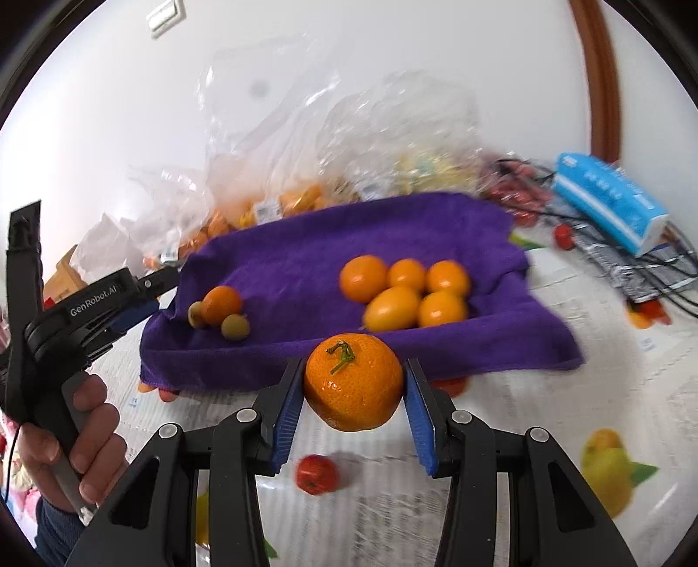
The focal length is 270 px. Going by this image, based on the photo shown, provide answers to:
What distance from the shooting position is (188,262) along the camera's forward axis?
287 millimetres

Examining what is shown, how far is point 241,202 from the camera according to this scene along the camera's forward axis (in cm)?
38.6

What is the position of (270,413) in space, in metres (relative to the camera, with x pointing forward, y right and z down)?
(0.075, -0.025, 0.040)

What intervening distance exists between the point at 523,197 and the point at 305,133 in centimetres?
28.3

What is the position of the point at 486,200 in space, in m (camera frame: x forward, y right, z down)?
(0.278, 0.161, -0.100)

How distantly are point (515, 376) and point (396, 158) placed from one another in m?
0.262

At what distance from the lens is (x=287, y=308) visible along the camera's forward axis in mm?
248

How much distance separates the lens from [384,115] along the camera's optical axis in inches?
9.76

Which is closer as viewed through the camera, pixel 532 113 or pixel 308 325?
pixel 308 325

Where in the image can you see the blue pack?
[609, 203]

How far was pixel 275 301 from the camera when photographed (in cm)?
26.0

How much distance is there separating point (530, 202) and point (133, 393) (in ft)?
1.670

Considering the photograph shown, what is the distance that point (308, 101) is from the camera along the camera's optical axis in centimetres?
24.5

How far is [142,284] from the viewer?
14.8 centimetres

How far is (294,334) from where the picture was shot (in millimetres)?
221

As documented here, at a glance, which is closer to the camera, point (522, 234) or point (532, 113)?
point (522, 234)

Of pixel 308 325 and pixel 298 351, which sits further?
pixel 308 325

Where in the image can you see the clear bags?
[305,143]

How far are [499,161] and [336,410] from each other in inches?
15.19
